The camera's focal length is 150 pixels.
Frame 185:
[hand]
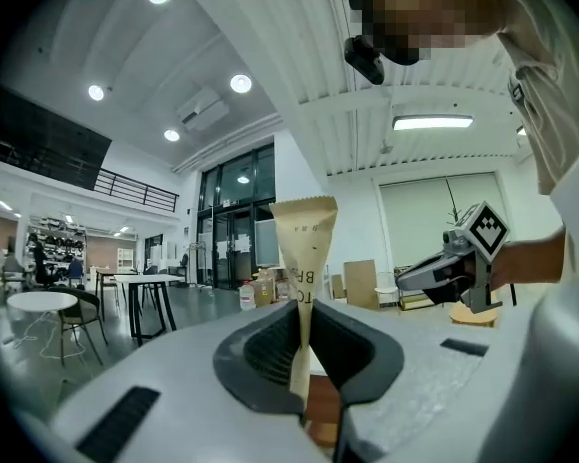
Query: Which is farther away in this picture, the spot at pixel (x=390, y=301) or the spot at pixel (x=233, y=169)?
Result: the spot at pixel (x=233, y=169)
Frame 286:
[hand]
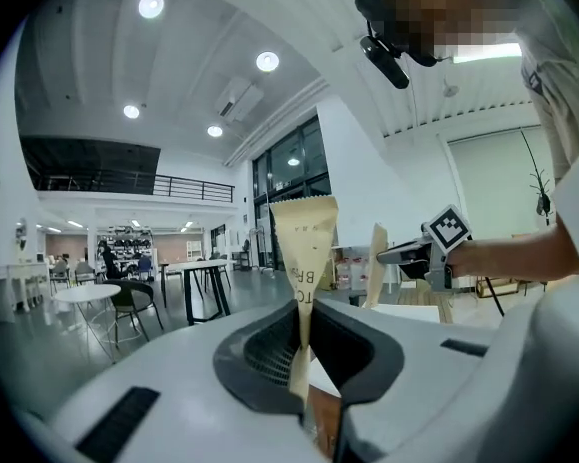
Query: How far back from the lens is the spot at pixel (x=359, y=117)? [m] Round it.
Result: around 1.6 m
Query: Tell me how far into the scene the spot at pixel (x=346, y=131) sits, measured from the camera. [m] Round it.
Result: around 2.9 m
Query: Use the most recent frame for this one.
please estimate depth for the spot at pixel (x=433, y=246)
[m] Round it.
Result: around 0.2 m
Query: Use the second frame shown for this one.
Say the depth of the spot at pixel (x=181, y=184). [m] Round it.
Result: around 5.1 m
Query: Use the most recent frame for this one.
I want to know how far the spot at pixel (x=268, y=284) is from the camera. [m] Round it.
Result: around 3.5 m
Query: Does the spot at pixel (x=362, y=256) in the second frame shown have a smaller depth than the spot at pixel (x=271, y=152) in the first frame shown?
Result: yes
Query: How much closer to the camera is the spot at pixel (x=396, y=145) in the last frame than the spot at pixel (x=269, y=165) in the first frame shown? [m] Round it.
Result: 2.4 m
